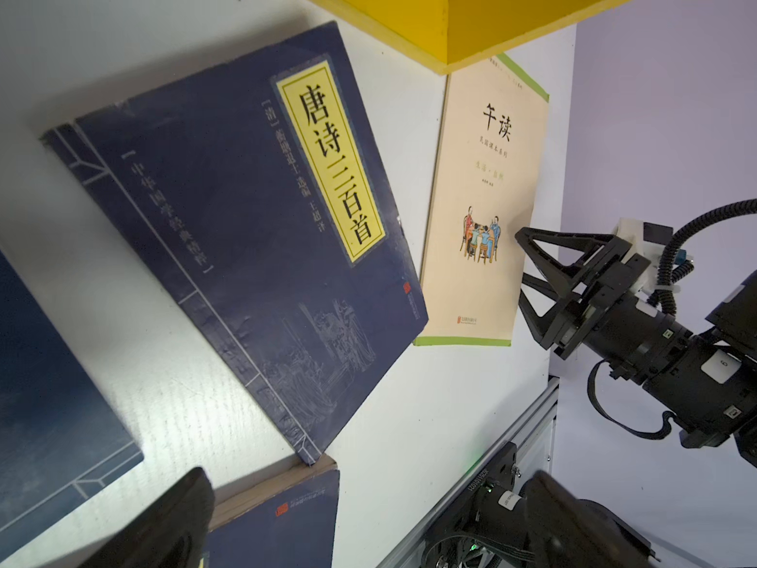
<question>With pixel columns counted from the left edge, is the centre column minus the navy book at 232,170's column negative or positive?</question>
<answer>positive</answer>
<question>Trimming a strip off just one side edge, which side, right or left, would you crop to cut out the cream book at 493,130 but keep the navy book at 232,170?</question>
<answer>right</answer>
<question>If the two objects were actually the same size, which would look bigger in the image, the cream book at 493,130 or the navy book at 232,170?</question>
<answer>the navy book</answer>
